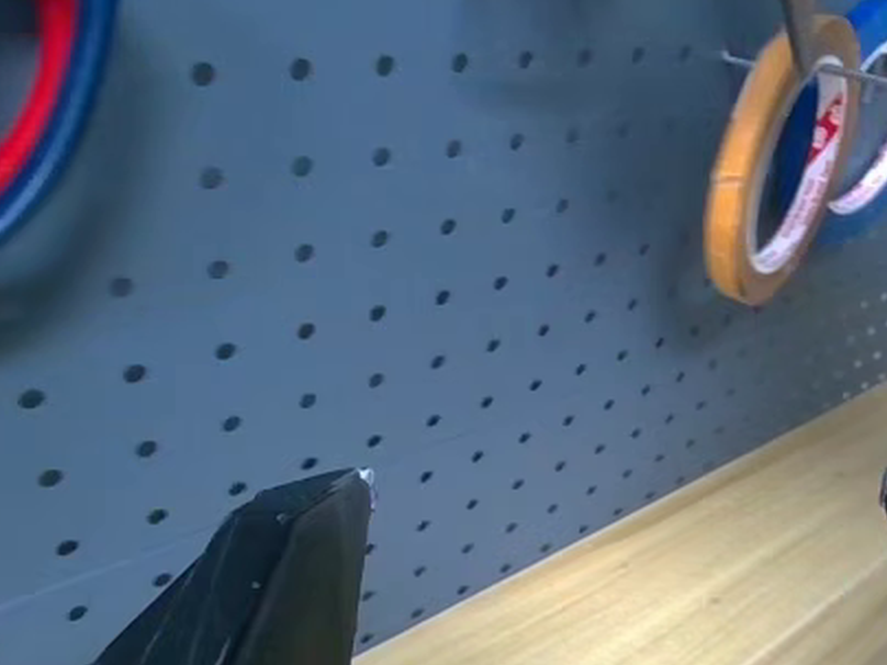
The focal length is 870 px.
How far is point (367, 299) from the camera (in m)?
0.256
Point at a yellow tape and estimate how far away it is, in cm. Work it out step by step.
Position in the image: (749, 255)
Edge pixels: (734, 299), (829, 16)
Apparent span = √((829 − 734)² + (299 − 16)²) = 299 px
Physical span ≈ 10.1 cm
Depth = focal length × physical span / apparent span = 870 × 10.1 / 299 = 29.4 cm
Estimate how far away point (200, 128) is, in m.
0.197
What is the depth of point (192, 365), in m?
0.227
